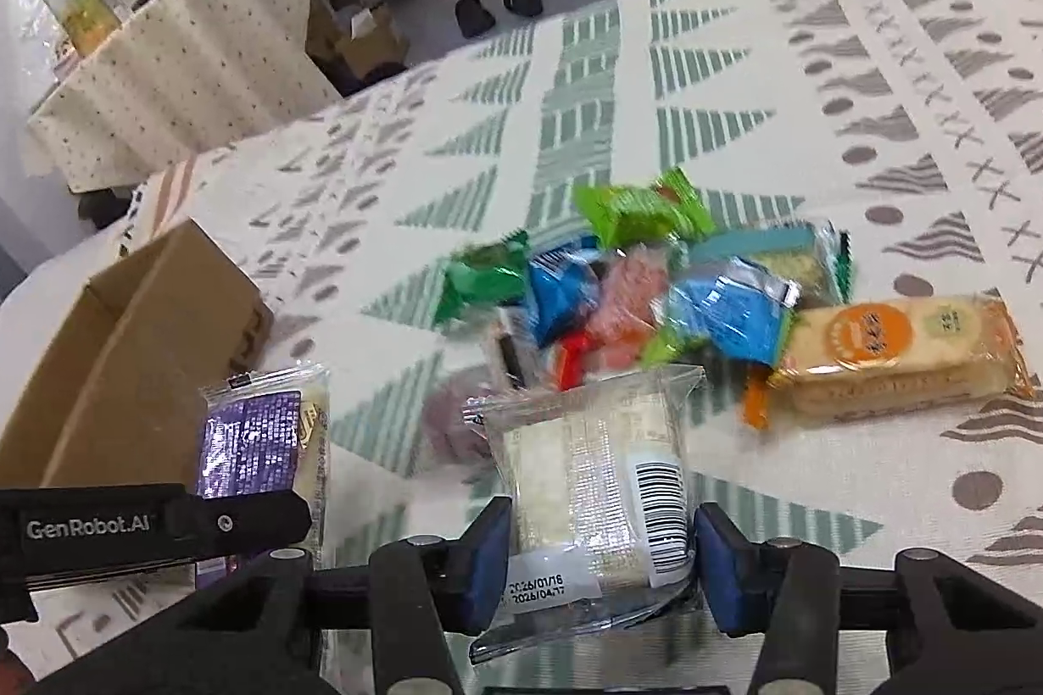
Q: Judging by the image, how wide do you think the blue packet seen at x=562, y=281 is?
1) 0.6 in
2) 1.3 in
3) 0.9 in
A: 2
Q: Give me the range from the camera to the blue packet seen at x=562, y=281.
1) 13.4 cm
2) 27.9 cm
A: 2
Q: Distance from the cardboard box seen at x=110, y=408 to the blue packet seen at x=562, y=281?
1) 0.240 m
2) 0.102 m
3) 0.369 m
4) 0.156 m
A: 1
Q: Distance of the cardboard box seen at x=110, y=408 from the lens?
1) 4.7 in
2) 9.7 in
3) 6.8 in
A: 2
